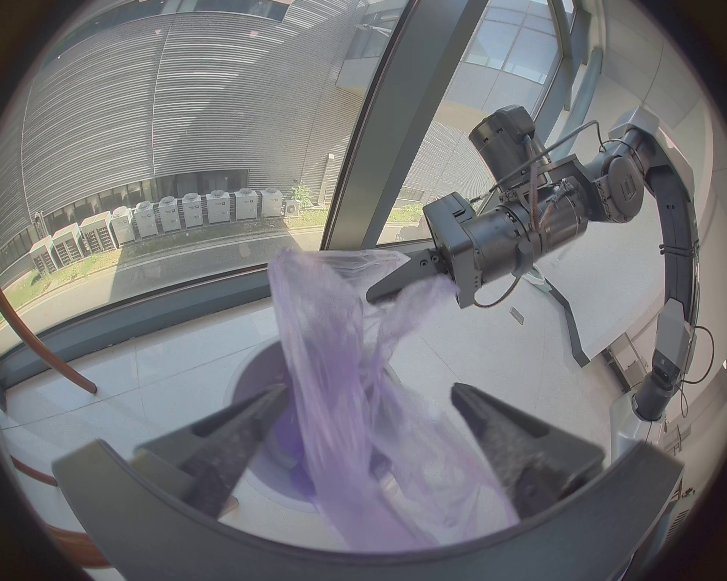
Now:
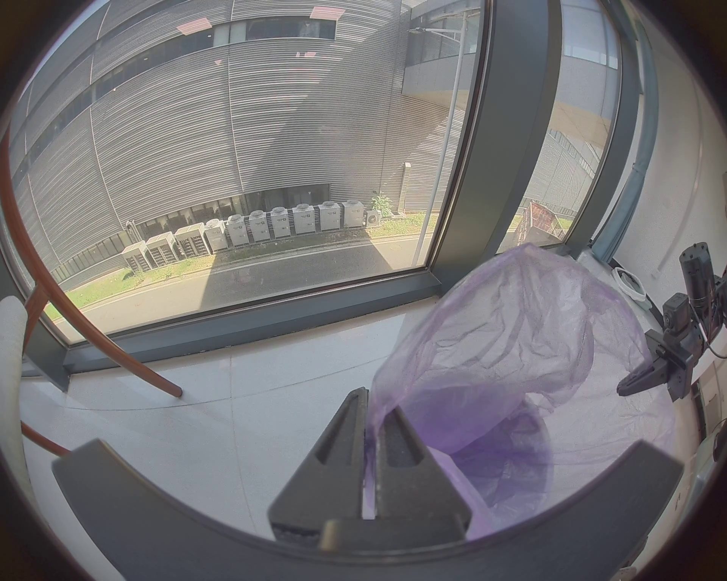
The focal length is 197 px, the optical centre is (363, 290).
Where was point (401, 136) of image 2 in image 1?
[327, 127]
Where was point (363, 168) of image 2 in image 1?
[284, 156]
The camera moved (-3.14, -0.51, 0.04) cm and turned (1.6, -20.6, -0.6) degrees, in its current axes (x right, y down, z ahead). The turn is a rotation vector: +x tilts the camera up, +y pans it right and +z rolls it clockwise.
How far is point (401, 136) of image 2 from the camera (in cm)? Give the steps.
Match in image 1: (327, 127)
Lens distortion: too large to triangulate
Depth by eye ≈ 38.7 cm
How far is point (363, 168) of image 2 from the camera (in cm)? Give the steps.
Match in image 1: (284, 156)
Lens distortion: too large to triangulate
Depth by eye ≈ 42.1 cm
